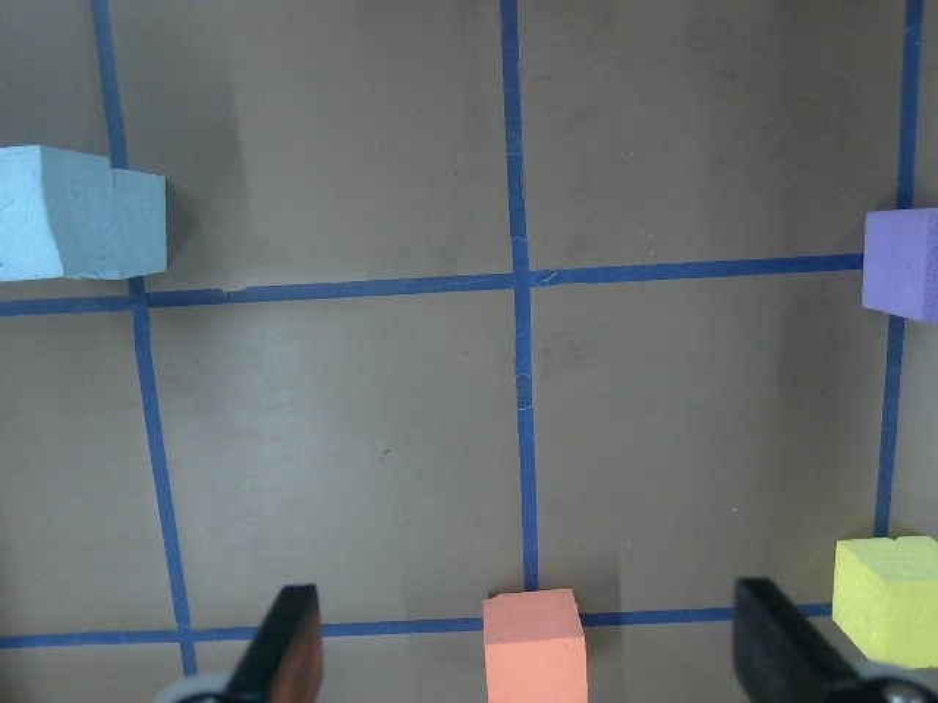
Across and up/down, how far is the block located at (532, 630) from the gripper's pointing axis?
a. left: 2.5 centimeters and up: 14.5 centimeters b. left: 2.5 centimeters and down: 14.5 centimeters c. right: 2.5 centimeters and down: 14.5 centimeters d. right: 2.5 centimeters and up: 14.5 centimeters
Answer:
c
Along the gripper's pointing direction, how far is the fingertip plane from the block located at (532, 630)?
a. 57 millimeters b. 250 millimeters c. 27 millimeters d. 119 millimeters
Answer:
b
